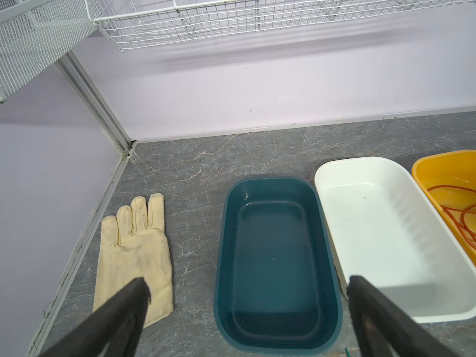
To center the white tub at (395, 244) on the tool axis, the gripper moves 263mm to the right and 164mm down.
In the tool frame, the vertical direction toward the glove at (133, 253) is down.
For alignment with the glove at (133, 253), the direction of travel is left.
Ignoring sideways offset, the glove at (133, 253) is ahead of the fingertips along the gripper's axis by 222mm.
